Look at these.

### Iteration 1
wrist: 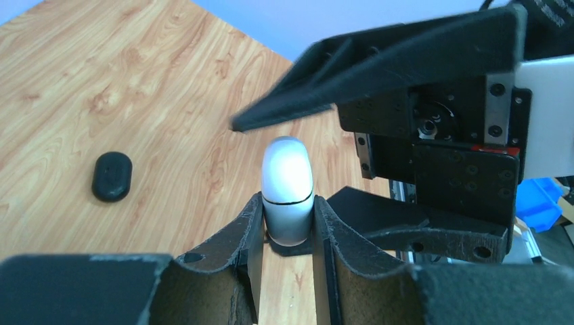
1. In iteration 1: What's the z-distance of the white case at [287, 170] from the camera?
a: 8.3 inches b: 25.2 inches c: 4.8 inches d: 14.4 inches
c: 4.8 inches

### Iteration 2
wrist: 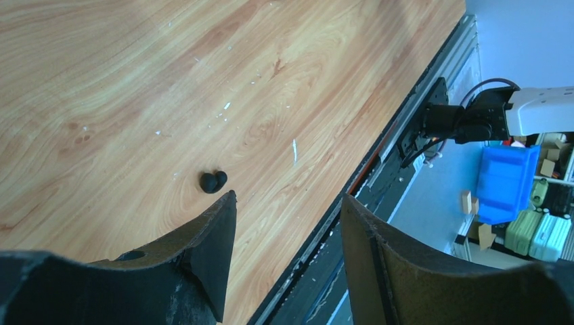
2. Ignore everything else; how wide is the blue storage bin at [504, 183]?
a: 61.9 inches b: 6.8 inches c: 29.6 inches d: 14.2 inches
b: 6.8 inches
